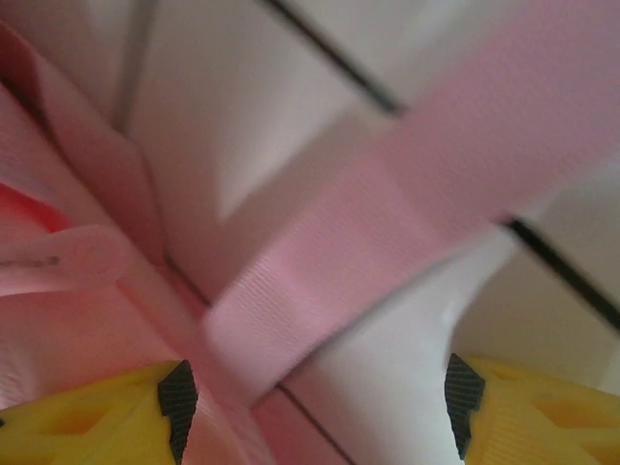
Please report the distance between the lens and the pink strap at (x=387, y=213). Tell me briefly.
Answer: Roughly 3.5in.
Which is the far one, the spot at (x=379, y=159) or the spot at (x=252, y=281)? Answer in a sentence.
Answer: The spot at (x=252, y=281) sits farther back.
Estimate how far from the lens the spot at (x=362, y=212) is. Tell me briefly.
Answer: Estimated at 3.6in.
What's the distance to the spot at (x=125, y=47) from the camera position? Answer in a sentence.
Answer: It's about 4.5in away.
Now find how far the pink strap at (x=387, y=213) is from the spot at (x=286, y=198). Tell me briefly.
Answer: Around 1.1in.
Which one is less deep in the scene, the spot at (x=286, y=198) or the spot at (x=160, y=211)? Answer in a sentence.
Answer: Pretty sure it's the spot at (x=286, y=198).
